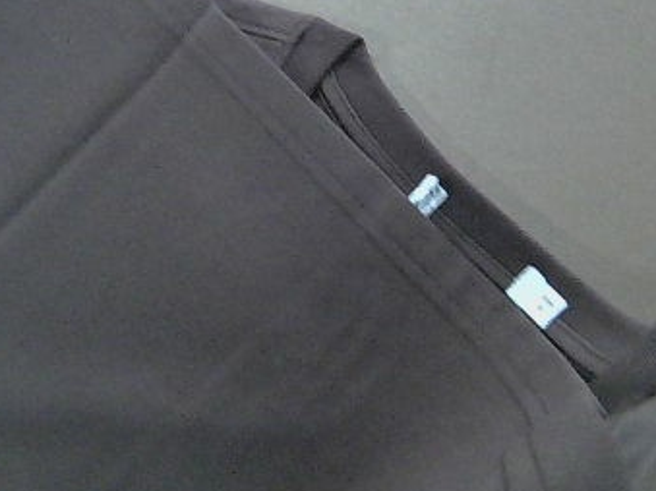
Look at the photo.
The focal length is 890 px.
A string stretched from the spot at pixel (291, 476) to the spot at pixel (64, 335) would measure 0.104 metres.
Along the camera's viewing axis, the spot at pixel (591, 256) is 0.311 metres out.
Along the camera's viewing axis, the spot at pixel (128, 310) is 0.343 metres out.
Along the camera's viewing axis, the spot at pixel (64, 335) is 0.346 metres out.
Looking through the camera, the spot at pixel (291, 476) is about 0.321 metres away.
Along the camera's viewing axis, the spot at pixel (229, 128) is 0.346 metres out.
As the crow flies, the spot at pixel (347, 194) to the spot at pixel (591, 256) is 0.089 metres.
